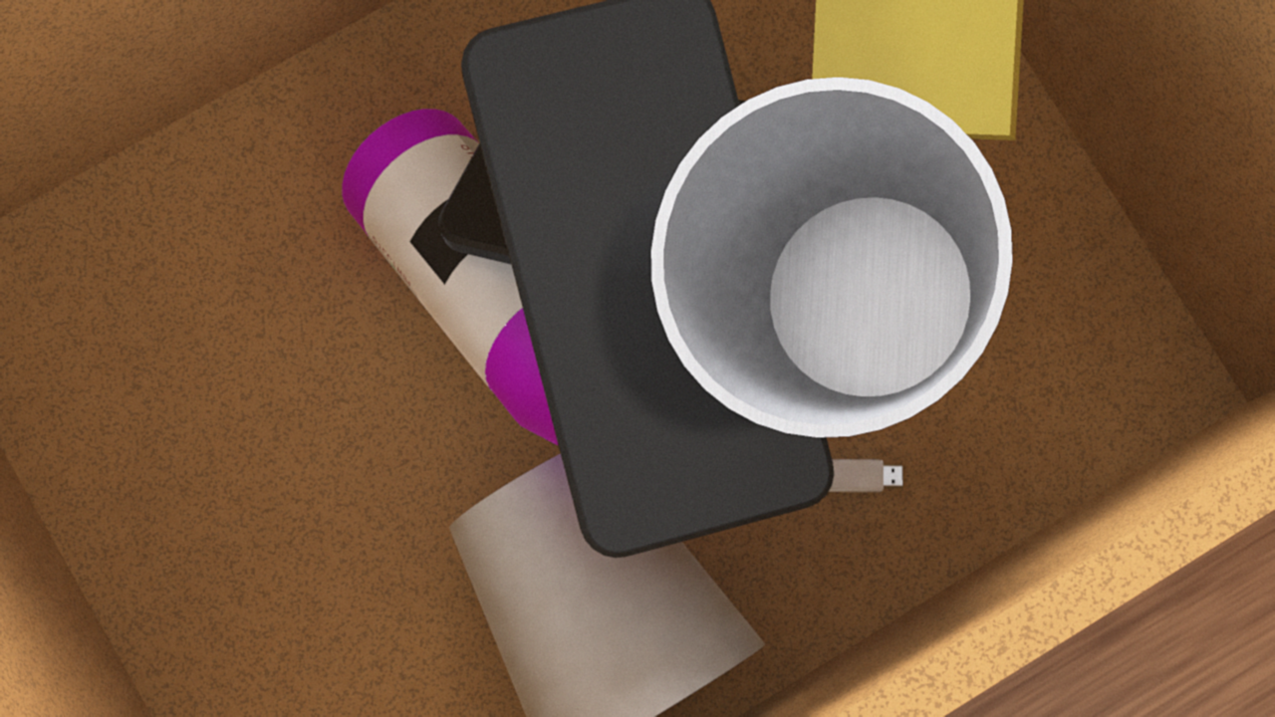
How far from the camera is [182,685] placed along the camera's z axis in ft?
2.242

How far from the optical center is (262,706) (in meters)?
0.683

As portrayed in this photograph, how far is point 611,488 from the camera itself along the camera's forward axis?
23.19 inches

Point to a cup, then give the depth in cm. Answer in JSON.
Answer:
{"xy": [593, 607], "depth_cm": 62.1}

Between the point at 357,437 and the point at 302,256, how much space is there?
2.59 inches

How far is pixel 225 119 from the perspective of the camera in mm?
716

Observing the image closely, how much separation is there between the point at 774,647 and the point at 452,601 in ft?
0.358

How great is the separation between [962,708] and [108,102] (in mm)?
346

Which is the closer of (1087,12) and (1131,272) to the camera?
(1087,12)

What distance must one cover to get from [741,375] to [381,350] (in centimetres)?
21.2

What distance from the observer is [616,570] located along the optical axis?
625 millimetres

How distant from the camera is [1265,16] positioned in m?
0.560

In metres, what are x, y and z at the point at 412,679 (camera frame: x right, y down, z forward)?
(-0.075, 0.107, 0.687)

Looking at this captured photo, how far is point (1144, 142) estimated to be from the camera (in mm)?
678

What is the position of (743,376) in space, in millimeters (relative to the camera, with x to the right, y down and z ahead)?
(27, 5, 528)

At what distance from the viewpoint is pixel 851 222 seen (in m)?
0.577

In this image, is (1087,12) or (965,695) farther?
(1087,12)

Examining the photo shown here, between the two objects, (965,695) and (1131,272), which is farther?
(1131,272)
